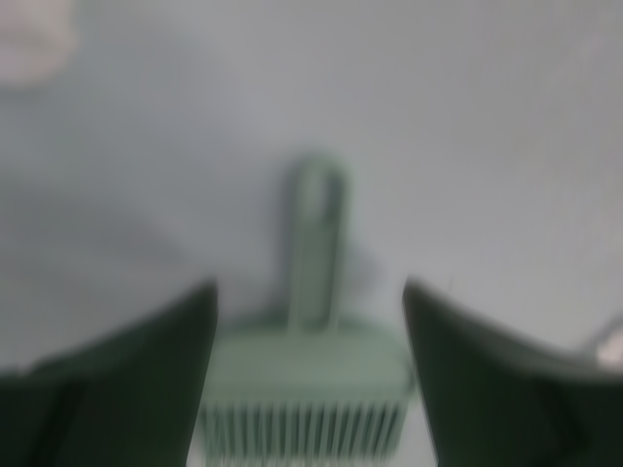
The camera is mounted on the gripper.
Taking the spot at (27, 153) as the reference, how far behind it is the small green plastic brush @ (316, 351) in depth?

58 mm

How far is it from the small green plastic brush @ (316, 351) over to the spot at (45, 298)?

125 mm

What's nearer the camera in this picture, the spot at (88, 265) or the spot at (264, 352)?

the spot at (88, 265)

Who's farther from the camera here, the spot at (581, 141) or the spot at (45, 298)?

the spot at (45, 298)

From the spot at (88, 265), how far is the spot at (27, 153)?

48 mm

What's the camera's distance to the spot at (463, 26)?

120 mm

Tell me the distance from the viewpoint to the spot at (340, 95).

128 mm

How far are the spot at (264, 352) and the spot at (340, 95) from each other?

125 mm

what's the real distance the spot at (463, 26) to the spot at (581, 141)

65 mm

